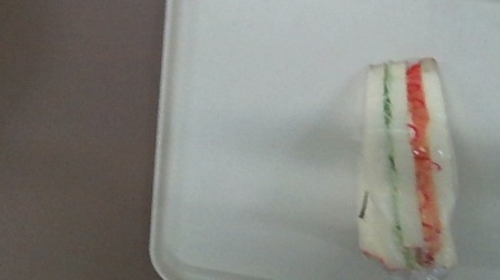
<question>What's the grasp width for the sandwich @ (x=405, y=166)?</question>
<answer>6.4 centimetres</answer>
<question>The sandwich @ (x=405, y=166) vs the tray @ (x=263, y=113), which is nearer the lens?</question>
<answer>the sandwich</answer>
